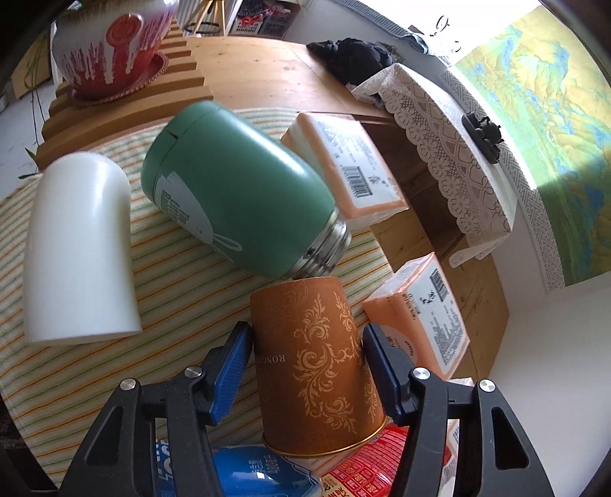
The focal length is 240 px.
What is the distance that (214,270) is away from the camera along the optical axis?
0.518 feet

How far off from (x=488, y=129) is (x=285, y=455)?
43.74 inches

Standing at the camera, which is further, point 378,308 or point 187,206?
point 378,308

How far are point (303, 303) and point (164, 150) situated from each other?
108 millimetres

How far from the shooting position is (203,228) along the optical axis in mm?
115

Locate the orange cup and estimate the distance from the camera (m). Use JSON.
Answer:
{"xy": [317, 366], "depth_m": 0.096}

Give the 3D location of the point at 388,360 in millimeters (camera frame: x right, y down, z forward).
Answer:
(34, 39, 86)

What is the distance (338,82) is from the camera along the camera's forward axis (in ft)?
2.974

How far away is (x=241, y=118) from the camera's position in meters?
0.115

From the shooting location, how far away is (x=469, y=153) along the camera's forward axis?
0.557 m

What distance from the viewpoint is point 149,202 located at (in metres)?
0.146

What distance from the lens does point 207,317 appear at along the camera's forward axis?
147 millimetres

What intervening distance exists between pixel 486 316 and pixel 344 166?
4.061 ft

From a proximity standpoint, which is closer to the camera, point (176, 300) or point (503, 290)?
point (176, 300)

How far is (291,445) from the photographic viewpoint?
0.083m

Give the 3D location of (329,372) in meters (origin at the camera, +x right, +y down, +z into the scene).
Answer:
(0.010, 0.047, 0.095)

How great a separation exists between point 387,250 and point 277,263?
25.29 inches

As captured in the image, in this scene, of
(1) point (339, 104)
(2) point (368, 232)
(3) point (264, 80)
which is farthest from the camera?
(1) point (339, 104)
